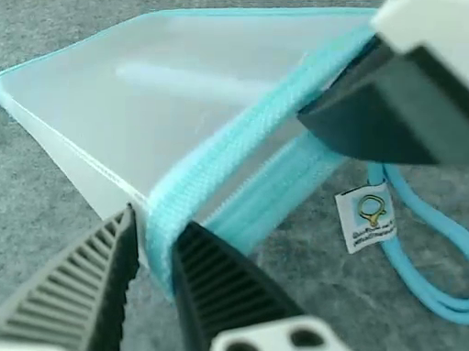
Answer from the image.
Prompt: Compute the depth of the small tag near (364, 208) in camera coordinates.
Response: The camera is 21.6 centimetres from the small tag near (364, 208).

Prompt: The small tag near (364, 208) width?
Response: Roughly 2.8 centimetres.

